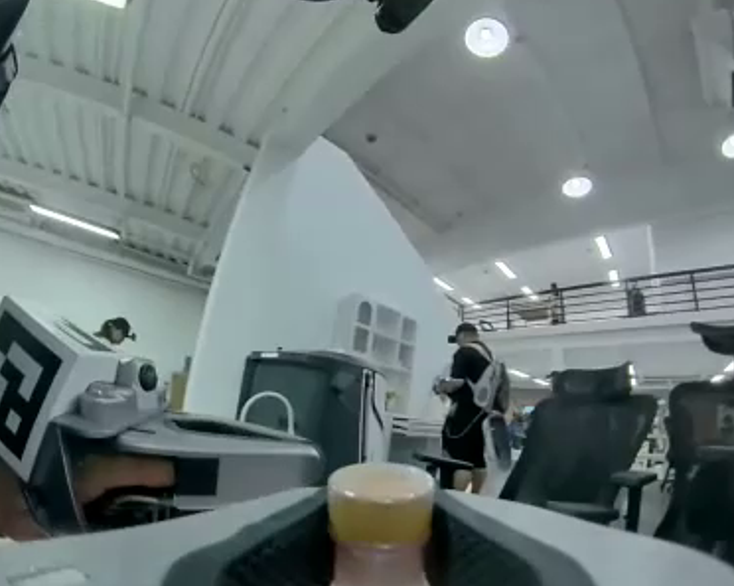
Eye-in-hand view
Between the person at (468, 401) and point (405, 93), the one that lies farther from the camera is point (405, 93).
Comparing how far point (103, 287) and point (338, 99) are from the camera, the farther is point (103, 287).
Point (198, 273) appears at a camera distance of 4.18 m.
